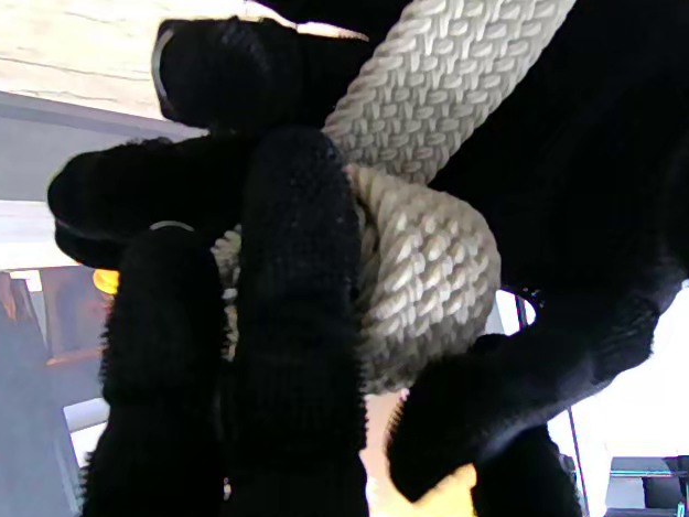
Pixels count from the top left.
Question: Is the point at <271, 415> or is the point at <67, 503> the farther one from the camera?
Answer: the point at <67, 503>

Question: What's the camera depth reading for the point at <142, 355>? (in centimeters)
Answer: approx. 9.7 centimeters

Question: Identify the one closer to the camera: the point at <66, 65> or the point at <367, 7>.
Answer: the point at <367, 7>

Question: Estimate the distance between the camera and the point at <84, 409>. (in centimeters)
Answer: approx. 45.3 centimeters

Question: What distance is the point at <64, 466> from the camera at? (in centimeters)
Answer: approx. 42.8 centimeters

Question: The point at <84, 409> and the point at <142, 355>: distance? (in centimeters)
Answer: approx. 40.1 centimeters

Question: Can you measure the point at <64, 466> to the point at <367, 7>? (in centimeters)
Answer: approx. 40.0 centimeters

